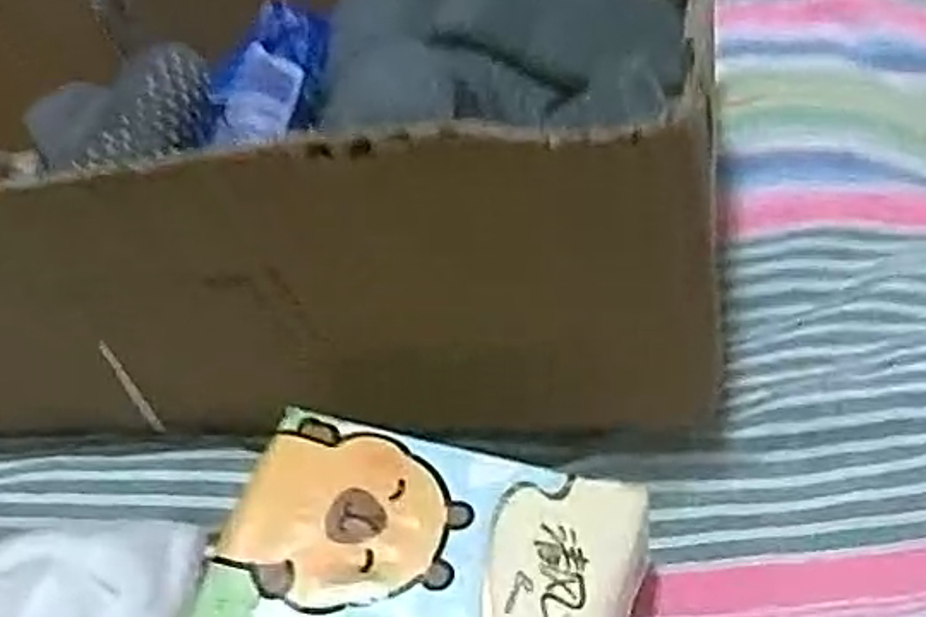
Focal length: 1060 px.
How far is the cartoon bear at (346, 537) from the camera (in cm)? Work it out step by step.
True size ≈ 3.1 cm
Edge pixels: (305, 613), (398, 443)
Apparent size = √((398 - 305)² + (613 - 443)²) = 194 px
Distance = focal length · true size / apparent size = 1060 · 3.1 / 194 = 16.9 cm
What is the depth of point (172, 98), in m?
0.21
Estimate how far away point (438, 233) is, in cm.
15.7
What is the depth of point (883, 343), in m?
0.20
